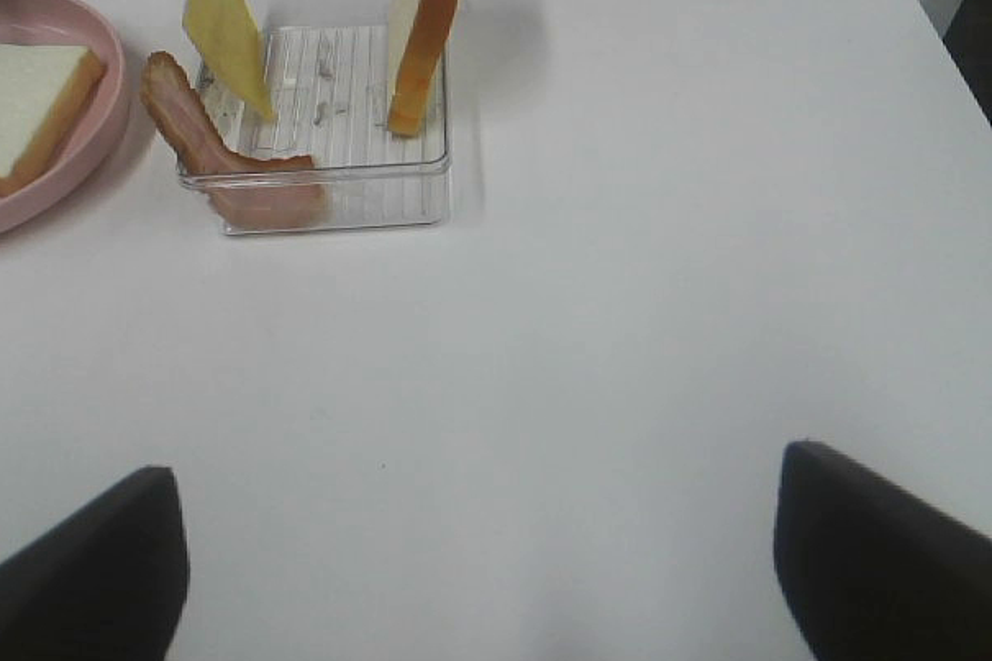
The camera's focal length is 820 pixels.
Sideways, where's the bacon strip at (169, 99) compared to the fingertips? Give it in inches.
Left by 5.3 in
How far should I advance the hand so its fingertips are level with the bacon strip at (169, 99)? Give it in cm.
29.7 cm
